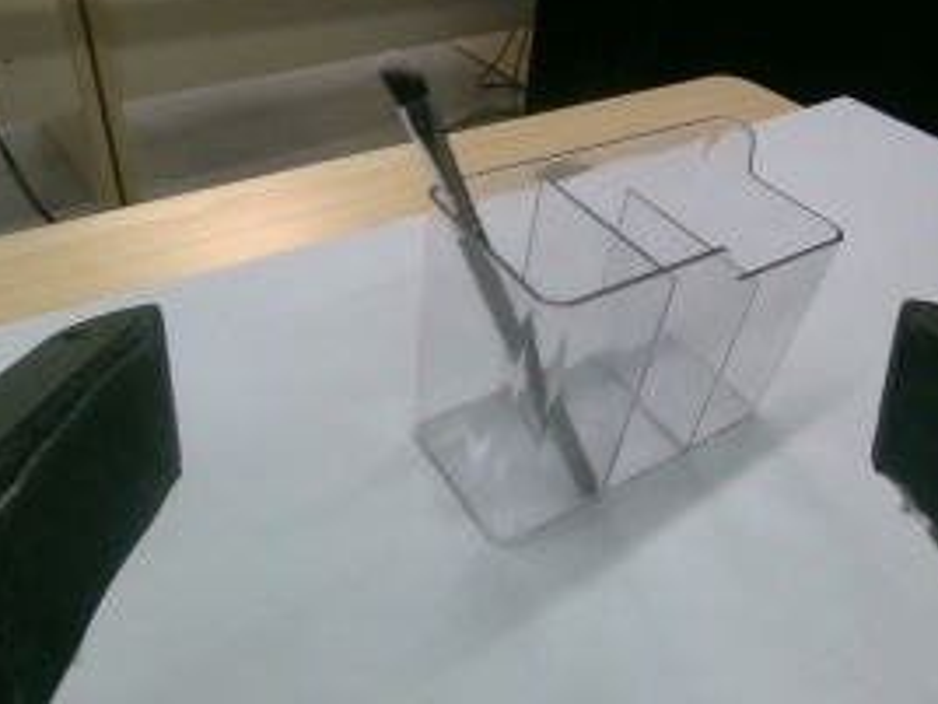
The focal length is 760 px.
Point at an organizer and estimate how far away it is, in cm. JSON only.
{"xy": [614, 309], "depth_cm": 19.1}
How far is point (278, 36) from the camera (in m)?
1.455
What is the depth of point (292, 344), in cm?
30.2
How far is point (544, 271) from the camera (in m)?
0.241
